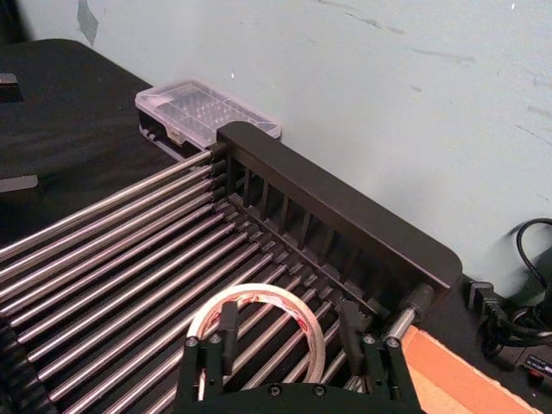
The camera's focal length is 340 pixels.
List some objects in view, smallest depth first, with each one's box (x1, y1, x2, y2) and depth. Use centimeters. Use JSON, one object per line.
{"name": "orange cardboard box", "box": [403, 327, 542, 414], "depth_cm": 23.9}
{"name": "black power cable", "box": [478, 288, 552, 348], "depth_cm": 25.1}
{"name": "metal rod rack", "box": [0, 122, 461, 414], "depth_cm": 25.8}
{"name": "black power cable", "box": [516, 218, 552, 289], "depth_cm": 26.4}
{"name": "clear plastic box", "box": [135, 79, 281, 149], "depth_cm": 38.7}

